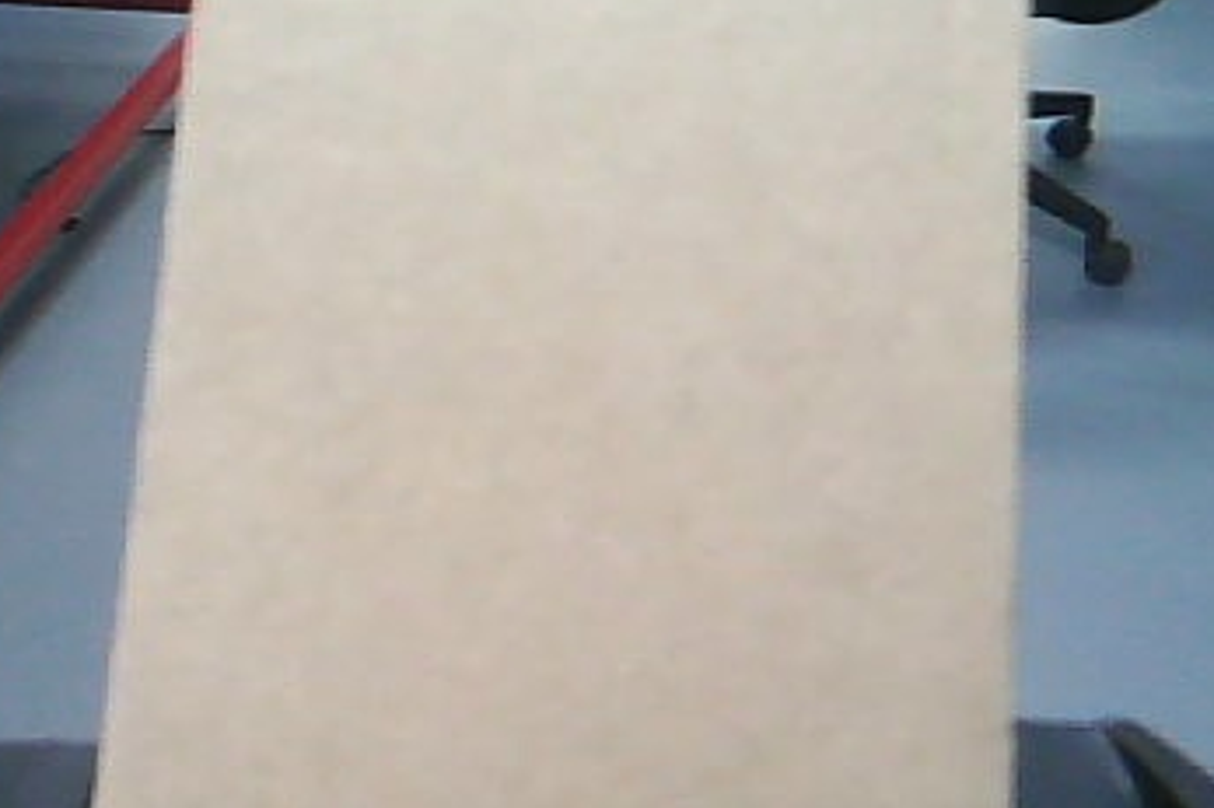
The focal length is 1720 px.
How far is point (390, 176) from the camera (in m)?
0.089
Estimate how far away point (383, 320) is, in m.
0.088
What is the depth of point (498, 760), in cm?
8.3
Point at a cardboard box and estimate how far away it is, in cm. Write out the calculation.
Position in the image: (575, 466)
Edge pixels: (143, 421), (1014, 440)
Span in pixels = √((1014 - 143)² + (440 - 421)²) = 871 px
True span ≈ 4.4 cm
Depth = focal length · true span / span in pixels = 1720 · 4.4 / 871 = 8.7 cm
